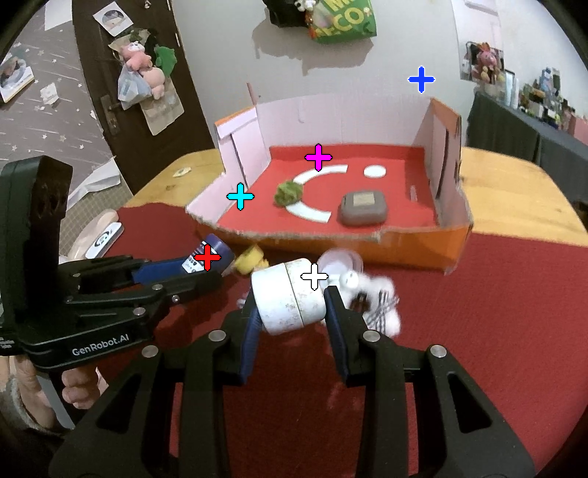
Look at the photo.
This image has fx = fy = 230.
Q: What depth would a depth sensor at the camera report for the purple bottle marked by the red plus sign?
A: 154 mm
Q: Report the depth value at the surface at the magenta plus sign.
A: 355 mm
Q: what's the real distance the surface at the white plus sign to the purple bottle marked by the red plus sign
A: 86 mm
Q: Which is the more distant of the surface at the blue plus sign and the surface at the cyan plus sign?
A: The surface at the blue plus sign
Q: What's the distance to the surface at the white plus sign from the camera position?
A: 105 mm
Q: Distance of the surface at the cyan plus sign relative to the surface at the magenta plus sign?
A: 143 mm
